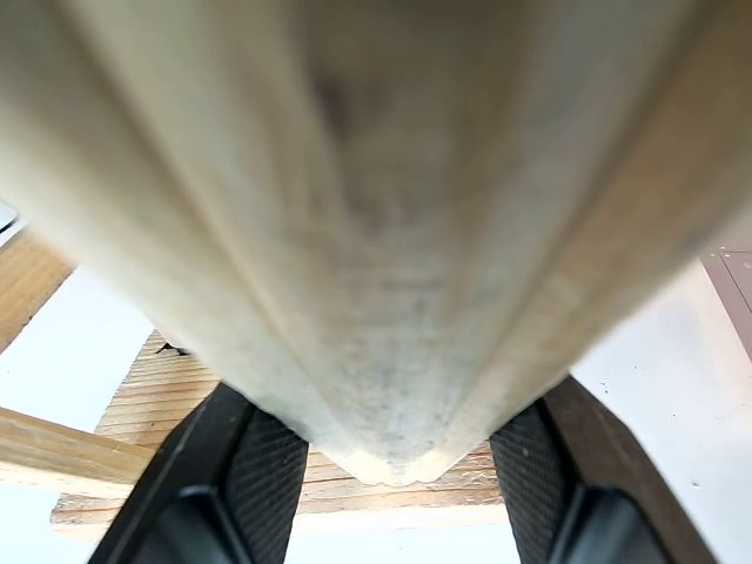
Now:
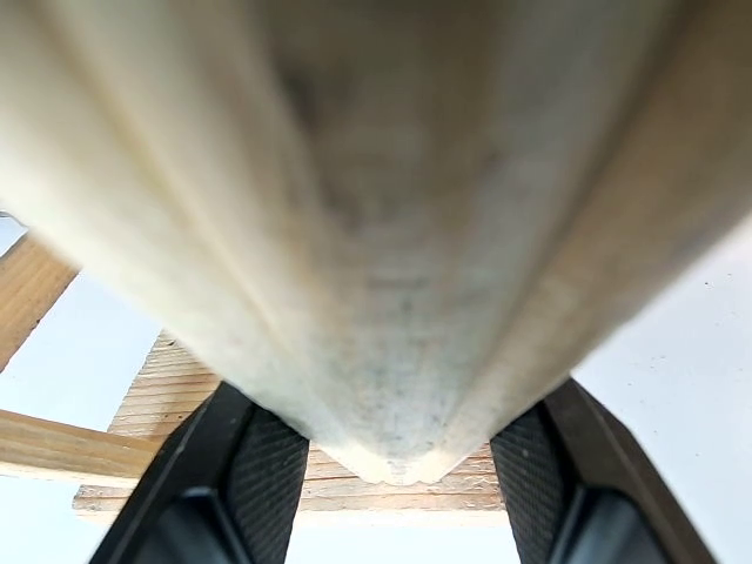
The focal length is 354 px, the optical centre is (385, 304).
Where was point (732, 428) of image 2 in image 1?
hidden
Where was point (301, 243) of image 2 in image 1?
moved
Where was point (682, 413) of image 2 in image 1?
hidden
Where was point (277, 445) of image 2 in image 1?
on the gripper
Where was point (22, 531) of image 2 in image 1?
out of view
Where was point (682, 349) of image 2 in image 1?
hidden
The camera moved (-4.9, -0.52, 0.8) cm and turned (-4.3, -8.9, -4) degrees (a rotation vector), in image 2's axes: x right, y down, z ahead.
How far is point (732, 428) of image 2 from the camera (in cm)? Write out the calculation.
Match in image 1: hidden, so can't triangulate
Estimated depth ≈ 18.7 cm
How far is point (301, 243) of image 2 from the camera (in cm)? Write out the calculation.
Match in image 1: it moved, so can't triangulate
Estimated depth ≈ 4.0 cm
